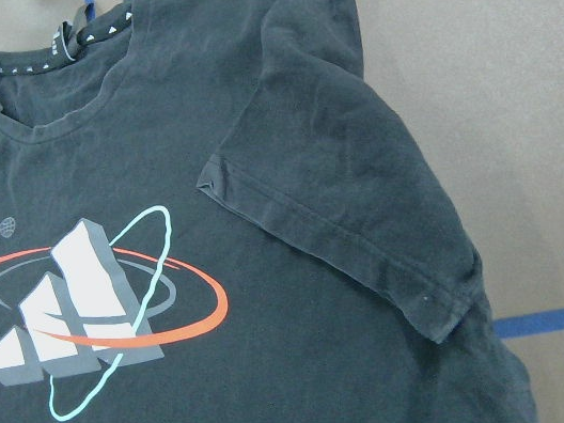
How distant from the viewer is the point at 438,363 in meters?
0.251

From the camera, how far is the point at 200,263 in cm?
32.5

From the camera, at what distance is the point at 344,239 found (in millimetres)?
275

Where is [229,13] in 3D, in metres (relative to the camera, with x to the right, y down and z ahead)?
(-0.039, -0.147, 0.362)

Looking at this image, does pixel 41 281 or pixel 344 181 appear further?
pixel 41 281

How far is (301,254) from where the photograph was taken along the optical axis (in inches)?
11.72

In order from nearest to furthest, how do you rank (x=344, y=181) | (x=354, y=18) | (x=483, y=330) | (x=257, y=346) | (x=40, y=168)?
(x=483, y=330), (x=344, y=181), (x=257, y=346), (x=354, y=18), (x=40, y=168)

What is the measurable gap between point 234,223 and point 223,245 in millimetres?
16

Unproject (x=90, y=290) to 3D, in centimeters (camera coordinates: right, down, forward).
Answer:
(-13.9, 5.7, 35.6)

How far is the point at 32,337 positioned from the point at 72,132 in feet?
0.530

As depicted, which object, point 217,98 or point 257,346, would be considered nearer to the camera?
point 257,346

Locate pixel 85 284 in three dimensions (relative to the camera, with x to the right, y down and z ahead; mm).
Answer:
(-143, 54, 358)

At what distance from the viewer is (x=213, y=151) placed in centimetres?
34.1

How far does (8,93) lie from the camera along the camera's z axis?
444 millimetres

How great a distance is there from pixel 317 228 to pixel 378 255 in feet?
0.135

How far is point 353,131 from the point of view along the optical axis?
0.883ft

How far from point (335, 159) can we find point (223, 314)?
119 millimetres

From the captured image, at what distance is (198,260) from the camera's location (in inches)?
12.84

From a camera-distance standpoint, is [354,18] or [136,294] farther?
[136,294]

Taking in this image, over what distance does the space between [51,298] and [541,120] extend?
13.66 inches

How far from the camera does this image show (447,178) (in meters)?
0.278

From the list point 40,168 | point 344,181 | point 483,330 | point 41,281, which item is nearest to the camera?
point 483,330

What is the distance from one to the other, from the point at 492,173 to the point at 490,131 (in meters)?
0.024
